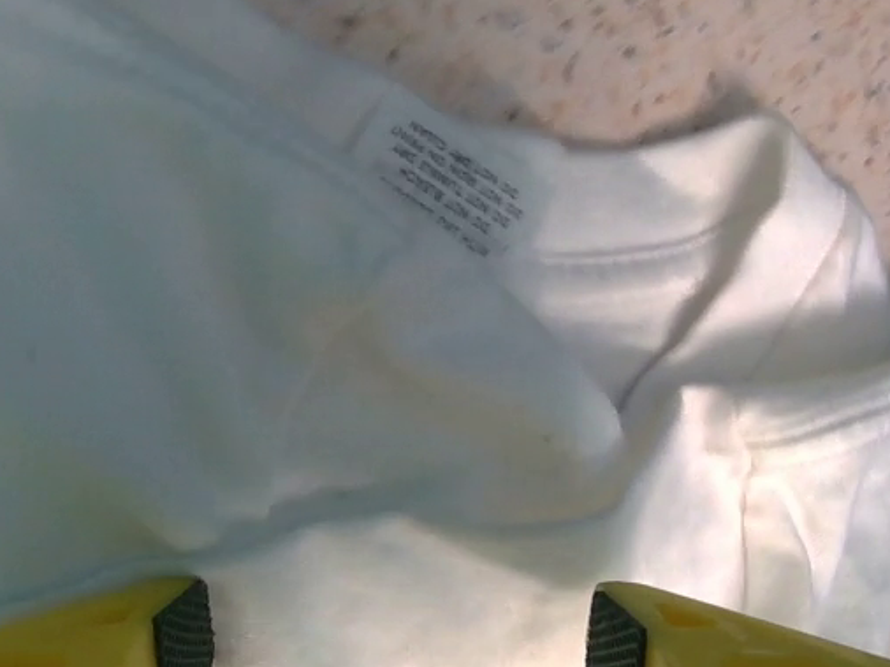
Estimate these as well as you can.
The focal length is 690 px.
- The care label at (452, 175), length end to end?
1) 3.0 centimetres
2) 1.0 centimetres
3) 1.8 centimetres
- 1
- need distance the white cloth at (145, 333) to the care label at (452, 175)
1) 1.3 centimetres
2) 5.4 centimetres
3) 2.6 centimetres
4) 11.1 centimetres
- 2
